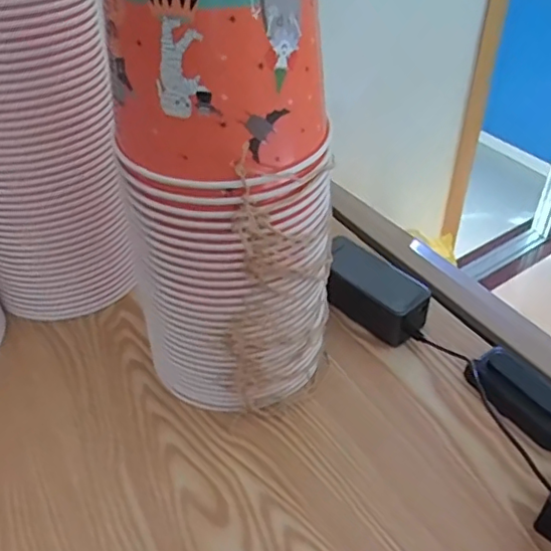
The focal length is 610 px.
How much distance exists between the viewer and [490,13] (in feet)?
3.860

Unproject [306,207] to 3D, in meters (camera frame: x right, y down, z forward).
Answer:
(0.022, -0.049, 0.432)

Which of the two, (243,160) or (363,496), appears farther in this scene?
(363,496)

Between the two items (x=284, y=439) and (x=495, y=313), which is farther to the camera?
(x=495, y=313)

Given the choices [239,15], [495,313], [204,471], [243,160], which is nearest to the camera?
[239,15]

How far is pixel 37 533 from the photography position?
472 mm

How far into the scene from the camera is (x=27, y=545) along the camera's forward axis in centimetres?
46.5

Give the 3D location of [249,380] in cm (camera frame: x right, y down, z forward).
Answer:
(-2.1, 8.7, 50.7)

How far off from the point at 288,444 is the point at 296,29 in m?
0.334

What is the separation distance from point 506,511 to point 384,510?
0.320 feet

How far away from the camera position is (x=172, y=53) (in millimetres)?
351

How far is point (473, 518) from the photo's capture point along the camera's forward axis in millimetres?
472

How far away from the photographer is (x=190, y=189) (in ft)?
1.318

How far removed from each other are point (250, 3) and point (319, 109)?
0.097 m

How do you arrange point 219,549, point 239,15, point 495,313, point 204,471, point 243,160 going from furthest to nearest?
point 495,313 → point 204,471 → point 219,549 → point 243,160 → point 239,15

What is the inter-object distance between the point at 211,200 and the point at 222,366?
16.9 centimetres

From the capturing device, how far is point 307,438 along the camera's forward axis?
52.8cm

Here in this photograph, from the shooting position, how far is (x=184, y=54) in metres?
0.350

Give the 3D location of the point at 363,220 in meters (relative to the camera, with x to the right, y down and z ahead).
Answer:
(0.113, -0.070, 0.770)

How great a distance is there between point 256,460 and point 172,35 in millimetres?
337

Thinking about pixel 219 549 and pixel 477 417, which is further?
pixel 477 417

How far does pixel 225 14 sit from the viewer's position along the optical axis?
1.112ft

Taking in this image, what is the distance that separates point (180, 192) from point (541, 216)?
5.810 feet
